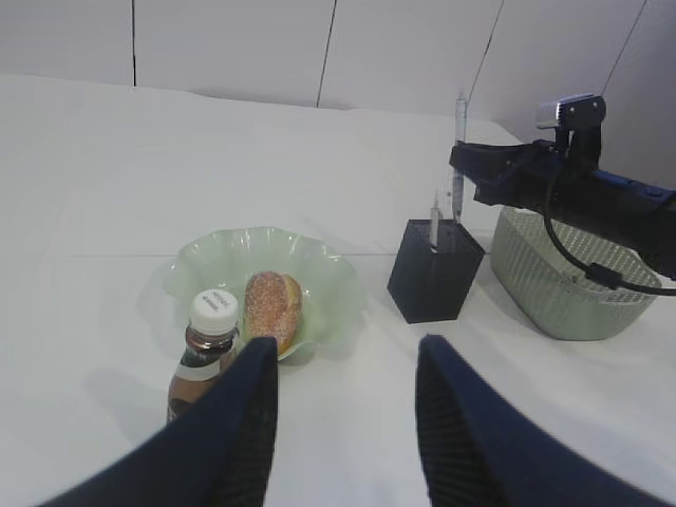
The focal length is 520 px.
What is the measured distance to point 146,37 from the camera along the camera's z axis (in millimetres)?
1055

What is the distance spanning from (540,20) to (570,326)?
908 millimetres

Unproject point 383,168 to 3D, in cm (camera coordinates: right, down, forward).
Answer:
(8.8, -13.4, 102.1)

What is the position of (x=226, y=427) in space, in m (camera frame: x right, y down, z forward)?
(-0.017, 0.029, 0.081)

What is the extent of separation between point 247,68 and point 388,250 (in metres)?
0.609

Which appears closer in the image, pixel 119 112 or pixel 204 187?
pixel 204 187

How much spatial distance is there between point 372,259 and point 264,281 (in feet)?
0.756

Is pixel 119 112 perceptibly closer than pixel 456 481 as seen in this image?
No

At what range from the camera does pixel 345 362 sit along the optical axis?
1.856 feet

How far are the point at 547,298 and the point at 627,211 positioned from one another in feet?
0.685

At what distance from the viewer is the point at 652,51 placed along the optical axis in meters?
1.417

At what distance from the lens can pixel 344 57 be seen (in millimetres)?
1191

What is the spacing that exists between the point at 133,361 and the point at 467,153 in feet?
1.355

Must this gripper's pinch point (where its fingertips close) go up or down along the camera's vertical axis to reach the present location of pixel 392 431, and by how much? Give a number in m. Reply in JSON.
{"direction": "down", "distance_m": 0.156}

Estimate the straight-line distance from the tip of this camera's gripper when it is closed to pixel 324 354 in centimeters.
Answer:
46.0

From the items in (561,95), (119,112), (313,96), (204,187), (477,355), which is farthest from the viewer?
(561,95)

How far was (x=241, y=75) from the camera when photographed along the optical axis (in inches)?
45.41

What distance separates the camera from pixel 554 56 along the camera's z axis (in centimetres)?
134.2

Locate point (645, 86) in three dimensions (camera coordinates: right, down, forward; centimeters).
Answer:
(86.7, -42.5, 148.2)

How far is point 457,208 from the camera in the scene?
2.148 ft

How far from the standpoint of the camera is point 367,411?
1.691 ft

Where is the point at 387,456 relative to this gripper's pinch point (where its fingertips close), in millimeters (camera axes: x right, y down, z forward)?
(42, 170, 357)

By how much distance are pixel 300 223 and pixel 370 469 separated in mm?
405

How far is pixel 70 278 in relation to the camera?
23.45 inches

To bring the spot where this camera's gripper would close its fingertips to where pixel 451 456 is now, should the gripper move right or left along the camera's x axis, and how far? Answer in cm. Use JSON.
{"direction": "right", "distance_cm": 1.7}

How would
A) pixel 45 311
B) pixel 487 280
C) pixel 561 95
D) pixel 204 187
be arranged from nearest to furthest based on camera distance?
pixel 45 311, pixel 487 280, pixel 204 187, pixel 561 95

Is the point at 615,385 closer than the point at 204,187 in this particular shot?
Yes
